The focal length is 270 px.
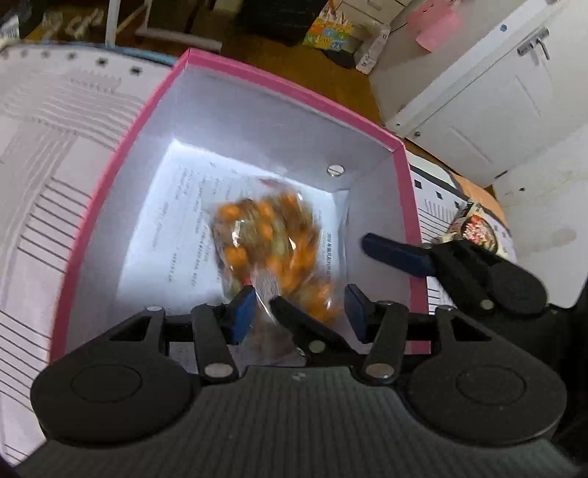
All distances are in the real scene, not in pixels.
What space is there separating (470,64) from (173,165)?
1.248 metres

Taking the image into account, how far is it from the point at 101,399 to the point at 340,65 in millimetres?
1649

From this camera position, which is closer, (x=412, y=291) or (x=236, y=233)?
(x=412, y=291)

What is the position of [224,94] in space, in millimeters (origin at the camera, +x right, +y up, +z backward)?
(-58, 107, -198)

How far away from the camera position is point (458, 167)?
4.846 feet

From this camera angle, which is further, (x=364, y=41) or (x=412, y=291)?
(x=364, y=41)

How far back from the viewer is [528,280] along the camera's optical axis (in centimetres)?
11.7

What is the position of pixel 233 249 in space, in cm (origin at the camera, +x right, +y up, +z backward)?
(-4.8, -1.6, -20.1)

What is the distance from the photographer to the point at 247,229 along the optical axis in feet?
0.693

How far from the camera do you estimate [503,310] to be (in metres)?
0.108

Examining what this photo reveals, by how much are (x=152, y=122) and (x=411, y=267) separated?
19.2cm

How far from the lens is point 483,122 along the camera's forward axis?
1.133 meters

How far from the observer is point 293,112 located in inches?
8.38

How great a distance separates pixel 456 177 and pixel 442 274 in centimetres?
46.5

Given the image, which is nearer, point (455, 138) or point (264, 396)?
point (264, 396)

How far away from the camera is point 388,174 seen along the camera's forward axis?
23.7 cm

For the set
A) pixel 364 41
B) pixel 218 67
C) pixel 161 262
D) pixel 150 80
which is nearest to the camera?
pixel 218 67

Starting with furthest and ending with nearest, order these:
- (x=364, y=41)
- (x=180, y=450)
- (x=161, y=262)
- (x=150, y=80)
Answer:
(x=364, y=41), (x=150, y=80), (x=161, y=262), (x=180, y=450)

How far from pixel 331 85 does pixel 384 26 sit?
0.569 meters

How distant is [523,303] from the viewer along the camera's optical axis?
105 mm

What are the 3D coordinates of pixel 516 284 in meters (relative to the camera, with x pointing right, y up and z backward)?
(0.125, -0.033, -0.117)

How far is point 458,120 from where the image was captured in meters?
1.154

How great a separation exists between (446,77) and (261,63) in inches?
32.31
